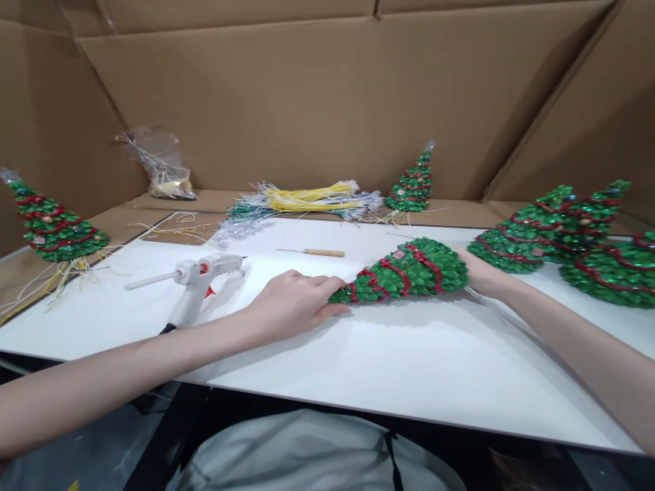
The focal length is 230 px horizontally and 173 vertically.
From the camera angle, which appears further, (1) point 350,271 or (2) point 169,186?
(2) point 169,186

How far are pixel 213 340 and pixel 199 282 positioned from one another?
9.4 centimetres

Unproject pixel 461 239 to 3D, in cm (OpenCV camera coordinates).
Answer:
(25.6, -1.7, 49.7)

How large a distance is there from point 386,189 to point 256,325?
560mm

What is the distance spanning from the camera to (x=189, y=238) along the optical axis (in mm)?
440

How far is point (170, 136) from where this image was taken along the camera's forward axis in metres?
0.537

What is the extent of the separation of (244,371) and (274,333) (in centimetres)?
6.3

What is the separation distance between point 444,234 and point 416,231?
53 millimetres

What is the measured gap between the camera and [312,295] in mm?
249

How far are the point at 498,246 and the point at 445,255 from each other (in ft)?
0.553

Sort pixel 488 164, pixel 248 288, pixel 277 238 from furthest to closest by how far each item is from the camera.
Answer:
pixel 488 164, pixel 277 238, pixel 248 288

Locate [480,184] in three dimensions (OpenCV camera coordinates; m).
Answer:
(0.377, -0.204, 0.633)

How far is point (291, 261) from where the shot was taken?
1.325ft

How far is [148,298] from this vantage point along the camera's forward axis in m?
0.315

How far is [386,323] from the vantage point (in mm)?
315

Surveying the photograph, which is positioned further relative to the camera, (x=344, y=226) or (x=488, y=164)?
(x=488, y=164)

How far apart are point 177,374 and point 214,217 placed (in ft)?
1.380

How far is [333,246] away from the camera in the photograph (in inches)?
17.84

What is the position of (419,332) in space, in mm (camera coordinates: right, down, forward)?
(107, 137, 307)

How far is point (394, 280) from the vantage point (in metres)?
0.305

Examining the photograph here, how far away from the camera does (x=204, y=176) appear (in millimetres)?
618

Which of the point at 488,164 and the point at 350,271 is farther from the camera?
the point at 488,164

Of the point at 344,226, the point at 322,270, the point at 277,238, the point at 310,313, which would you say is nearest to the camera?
the point at 310,313
